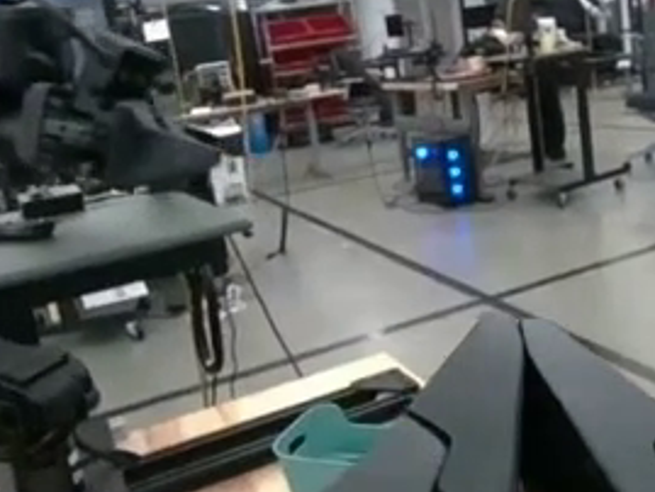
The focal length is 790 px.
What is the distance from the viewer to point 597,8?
5.27m

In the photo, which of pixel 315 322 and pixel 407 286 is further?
pixel 407 286

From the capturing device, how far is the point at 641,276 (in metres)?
3.64

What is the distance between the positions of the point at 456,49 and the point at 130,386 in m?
3.54

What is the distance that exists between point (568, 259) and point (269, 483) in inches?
136.51

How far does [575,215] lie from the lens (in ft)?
15.69

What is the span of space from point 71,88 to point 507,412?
0.61m

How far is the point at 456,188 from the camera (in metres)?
5.52

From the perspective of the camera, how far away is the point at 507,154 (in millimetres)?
5952

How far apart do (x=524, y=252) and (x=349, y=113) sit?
2325 millimetres

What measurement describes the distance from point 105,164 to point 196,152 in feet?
0.21

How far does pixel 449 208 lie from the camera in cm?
536.8

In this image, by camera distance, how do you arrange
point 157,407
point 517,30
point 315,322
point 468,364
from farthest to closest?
point 517,30
point 315,322
point 157,407
point 468,364

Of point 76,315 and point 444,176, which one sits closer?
point 76,315

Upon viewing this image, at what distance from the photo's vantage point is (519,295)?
364.4 cm

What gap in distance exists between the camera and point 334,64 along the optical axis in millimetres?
5744

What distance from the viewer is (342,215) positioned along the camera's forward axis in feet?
18.36

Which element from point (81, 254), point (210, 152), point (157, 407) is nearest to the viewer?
point (210, 152)

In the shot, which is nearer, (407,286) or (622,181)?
(407,286)

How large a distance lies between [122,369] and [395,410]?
2.90 meters

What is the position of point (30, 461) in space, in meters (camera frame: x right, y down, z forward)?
(-0.261, 0.192, 0.763)

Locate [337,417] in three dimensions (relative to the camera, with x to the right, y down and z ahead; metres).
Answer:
(0.013, 0.171, 0.806)

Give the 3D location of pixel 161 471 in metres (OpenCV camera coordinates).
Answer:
(-0.163, 0.228, 0.846)
